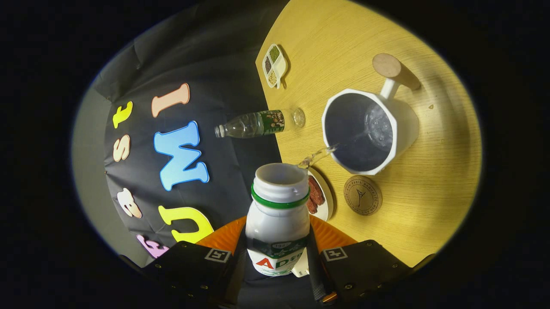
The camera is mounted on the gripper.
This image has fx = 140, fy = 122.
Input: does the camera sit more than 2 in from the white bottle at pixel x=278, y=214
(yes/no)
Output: yes
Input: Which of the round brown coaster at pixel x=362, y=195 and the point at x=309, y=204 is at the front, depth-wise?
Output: the round brown coaster at pixel x=362, y=195
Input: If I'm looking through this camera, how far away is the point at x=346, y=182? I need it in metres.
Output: 0.299 m
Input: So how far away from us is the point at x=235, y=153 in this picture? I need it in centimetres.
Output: 67.0 cm
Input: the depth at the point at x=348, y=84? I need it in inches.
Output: 8.2 in
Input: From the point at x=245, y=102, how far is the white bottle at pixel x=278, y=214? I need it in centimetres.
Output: 78.1 cm
